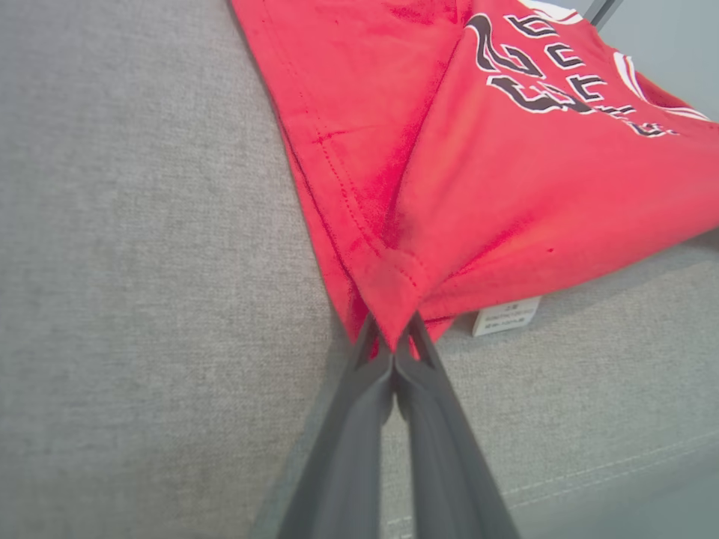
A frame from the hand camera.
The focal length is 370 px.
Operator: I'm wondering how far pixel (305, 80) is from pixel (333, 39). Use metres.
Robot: About 0.036 m.
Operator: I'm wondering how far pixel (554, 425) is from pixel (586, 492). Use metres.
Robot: About 0.031 m.
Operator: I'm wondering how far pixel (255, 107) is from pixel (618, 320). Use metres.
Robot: About 0.200 m.
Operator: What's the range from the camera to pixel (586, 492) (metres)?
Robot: The depth is 0.147 m.
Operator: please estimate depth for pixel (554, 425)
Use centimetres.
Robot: Roughly 14.9 cm from the viewpoint.
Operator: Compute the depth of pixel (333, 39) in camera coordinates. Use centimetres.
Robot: 18.6 cm, roughly.
